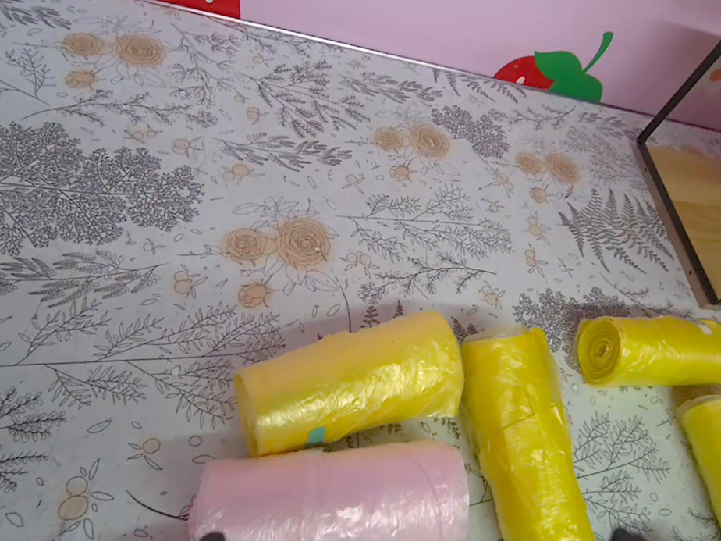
I need the length of the yellow roll at <362, 380>. I need it in m. Round it. Reply in plain English. In real life, the yellow roll at <362, 380> is about 0.13 m long.
